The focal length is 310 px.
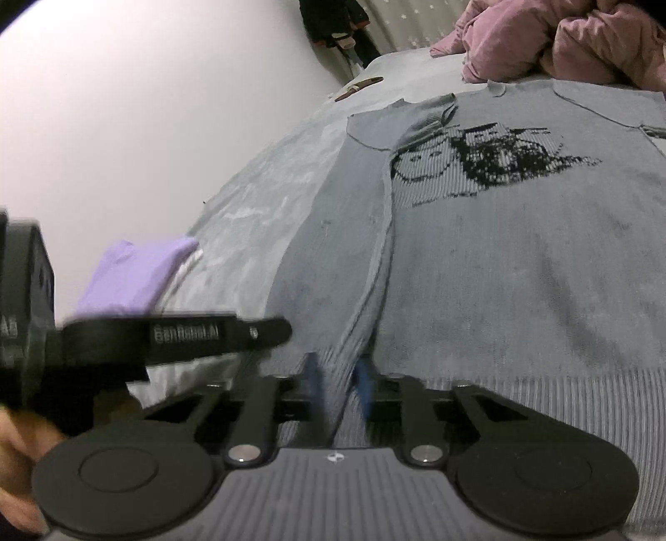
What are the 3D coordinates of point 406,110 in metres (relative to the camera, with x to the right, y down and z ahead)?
(0.120, -0.299, 0.444)

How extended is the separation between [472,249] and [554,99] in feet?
1.06

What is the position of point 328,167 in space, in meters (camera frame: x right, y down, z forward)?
(-0.008, -0.173, 0.415)

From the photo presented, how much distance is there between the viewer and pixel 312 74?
1.88 meters

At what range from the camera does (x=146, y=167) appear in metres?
1.04

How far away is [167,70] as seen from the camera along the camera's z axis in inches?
40.55

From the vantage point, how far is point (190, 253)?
1.326 feet

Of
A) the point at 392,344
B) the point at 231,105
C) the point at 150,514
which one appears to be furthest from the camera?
the point at 231,105

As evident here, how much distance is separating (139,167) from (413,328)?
4.268 ft

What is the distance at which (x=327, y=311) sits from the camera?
20.0 cm

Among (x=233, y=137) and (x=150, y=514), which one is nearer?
(x=150, y=514)

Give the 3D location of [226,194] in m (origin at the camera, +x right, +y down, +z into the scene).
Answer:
(-0.213, -0.188, 0.562)

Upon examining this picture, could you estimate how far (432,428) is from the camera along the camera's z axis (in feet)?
0.22

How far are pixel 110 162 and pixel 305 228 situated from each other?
112.5 centimetres

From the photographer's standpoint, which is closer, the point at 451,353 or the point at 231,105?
the point at 451,353

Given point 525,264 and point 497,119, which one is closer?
point 525,264

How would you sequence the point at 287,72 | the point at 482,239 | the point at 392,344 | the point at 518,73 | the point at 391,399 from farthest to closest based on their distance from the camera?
the point at 287,72, the point at 518,73, the point at 482,239, the point at 392,344, the point at 391,399

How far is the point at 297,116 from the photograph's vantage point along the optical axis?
176.6 cm

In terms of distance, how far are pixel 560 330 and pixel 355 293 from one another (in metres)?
0.13

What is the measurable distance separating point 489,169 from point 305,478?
0.28 meters

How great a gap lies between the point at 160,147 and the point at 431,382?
139.6 cm

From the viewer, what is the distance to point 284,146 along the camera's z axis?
0.61 meters

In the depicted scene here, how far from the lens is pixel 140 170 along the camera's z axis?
1016 millimetres
